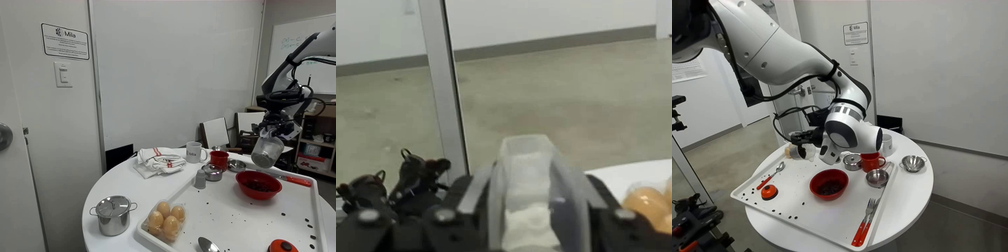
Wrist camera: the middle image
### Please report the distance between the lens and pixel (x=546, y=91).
Approximately 3.04 m.

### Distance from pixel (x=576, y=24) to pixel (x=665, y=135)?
Roughly 1.30 m.

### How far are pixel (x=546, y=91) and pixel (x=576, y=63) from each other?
They're about 0.46 m apart.

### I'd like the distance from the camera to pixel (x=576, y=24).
Pixel (x=576, y=24) sits about 3.45 m away.

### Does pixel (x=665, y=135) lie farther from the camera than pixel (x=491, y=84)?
no

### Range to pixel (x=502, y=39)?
I'd say 3.48 m.

